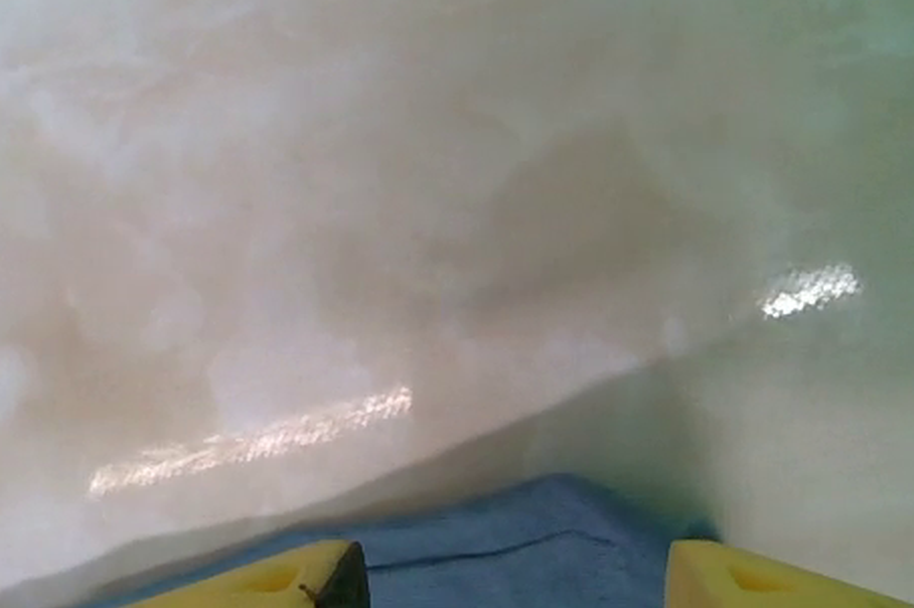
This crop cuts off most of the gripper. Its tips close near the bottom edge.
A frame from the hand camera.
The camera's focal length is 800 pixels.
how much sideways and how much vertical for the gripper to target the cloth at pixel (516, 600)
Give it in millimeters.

1 mm to the right and 28 mm down

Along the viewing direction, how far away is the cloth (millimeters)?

approximately 126 mm

